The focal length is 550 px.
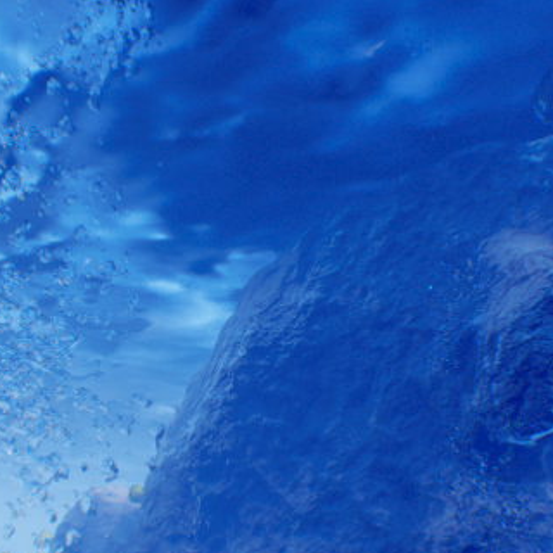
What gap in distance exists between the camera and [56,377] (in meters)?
18.2

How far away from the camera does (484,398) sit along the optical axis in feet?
25.0

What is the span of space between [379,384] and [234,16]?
19.8 ft

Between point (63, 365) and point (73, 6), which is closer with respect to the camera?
point (73, 6)

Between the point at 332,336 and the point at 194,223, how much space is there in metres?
3.52

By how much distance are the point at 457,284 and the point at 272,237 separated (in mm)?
3931

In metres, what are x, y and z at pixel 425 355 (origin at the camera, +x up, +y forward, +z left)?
(-1.32, 9.04, -2.36)

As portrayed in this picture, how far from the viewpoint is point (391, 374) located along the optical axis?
9.48 metres

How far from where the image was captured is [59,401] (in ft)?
66.8

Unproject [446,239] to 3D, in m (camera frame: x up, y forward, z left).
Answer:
(0.53, 9.51, -2.73)

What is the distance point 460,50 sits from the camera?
318 inches

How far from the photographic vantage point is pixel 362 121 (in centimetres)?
904

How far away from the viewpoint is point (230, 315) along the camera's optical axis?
12.0 meters

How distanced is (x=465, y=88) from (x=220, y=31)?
3594mm

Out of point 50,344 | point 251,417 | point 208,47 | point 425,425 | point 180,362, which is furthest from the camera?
point 180,362

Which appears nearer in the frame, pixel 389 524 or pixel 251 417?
pixel 389 524

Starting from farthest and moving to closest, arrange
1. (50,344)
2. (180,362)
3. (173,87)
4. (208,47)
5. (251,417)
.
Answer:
1. (180,362)
2. (50,344)
3. (251,417)
4. (173,87)
5. (208,47)

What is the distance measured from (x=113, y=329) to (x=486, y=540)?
1088cm

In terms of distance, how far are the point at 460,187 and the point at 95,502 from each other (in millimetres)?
10754

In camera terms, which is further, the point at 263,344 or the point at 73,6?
the point at 263,344

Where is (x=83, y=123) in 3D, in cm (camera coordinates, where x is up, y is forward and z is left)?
(237, 886, 308)

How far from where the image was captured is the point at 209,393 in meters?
10.9

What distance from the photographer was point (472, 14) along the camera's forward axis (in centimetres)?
765
